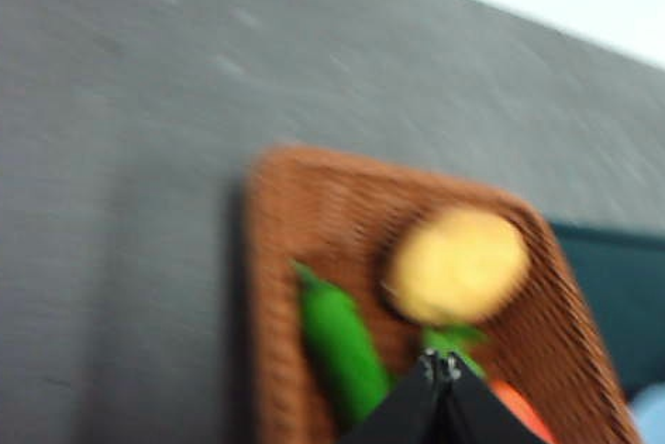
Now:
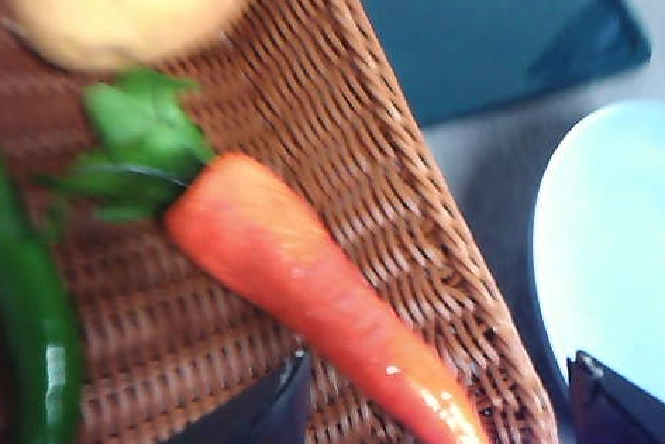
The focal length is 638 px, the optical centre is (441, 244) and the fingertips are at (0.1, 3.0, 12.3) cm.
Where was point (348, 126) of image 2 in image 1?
[572, 387]
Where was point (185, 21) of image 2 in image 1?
[484, 302]
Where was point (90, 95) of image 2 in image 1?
[421, 333]
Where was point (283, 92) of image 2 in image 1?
[525, 359]
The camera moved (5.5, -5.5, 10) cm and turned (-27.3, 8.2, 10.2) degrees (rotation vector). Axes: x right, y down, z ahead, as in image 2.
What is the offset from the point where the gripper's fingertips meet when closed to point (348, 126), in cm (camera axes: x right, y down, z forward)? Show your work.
Same point in image 1: (572, 387)
Lens distortion: small
With the camera's turn undone = (572, 387) rotated by (27.3, -8.2, -10.2) degrees = (475, 61)
Shift in x = 475 − 348 = 127 px
Pixels from centre = 475 − 441 = 34 px
Depth = (focal length × move right − pixels from centre × move ahead) / shift = (638 × 5.5 − 34 × 10) / 127 = (3509 − 340) / 127 = 3169 / 127 = 25.0 cm
Right of the camera = (x − centre x) × depth / focal length = (348 − 441) × 25.0 / 638 = -3.6 cm
Down from the camera = (y − centre y) × depth / focal length = (126 − 244) × 25.0 / 638 = -4.6 cm
Offset = (right, down, depth) − fingertips = (-3.6, -4.6, 25.0) − (0.1, 3.0, 12.3) = (-3.7, -7.6, 12.7) cm
If I closed now, would that point be between the fingertips? no
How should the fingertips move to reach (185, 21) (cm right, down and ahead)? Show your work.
Same point in image 1: (484, 302)
Lens distortion: small
With the camera's turn undone = (484, 302) rotated by (27.3, -8.2, -10.2) degrees = (372, -15)
Shift in x = 372 − 185 = 187 px
Pixels from centre = 372 − 441 = -69 px
Depth = (focal length × move right − pixels from centre × move ahead) / shift = (638 × 5.5 − (-69) × 10) / 187 = (3509 − (-690)) / 187 = 4199 / 187 = 22.5 cm
Right of the camera = (x − centre x) × depth / focal length = (185 − 441) × 22.5 / 638 = -9.0 cm
Down from the camera = (y − centre y) × depth / focal length = (21 − 244) × 22.5 / 638 = -7.9 cm
Offset = (right, down, depth) − fingertips = (-9.0, -7.9, 22.5) − (0.1, 3.0, 12.3) = (-9.1, -10.9, 10.2) cm
If I closed now, would that point be between the fingertips? no
